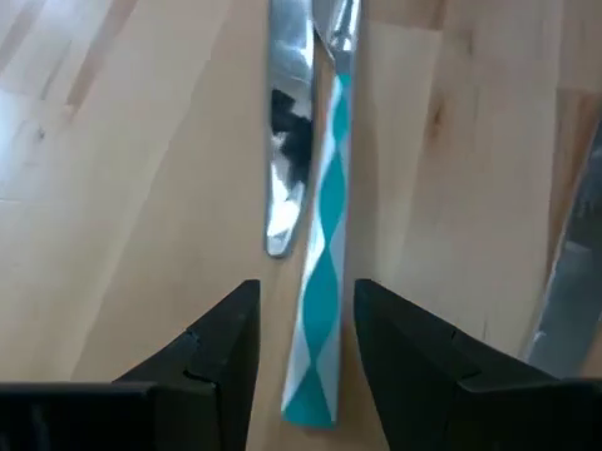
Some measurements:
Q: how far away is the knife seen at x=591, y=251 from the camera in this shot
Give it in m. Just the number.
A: 0.118
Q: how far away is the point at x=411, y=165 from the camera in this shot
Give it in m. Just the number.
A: 0.127
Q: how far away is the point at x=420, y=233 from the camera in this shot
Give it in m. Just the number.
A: 0.120
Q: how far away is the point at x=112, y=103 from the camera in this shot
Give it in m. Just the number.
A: 0.133
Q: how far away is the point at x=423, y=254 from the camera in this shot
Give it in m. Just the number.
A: 0.118
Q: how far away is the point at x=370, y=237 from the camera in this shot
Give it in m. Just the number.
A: 0.120
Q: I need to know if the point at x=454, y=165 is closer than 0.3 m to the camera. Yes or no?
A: Yes.
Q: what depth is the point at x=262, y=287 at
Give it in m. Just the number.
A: 0.114
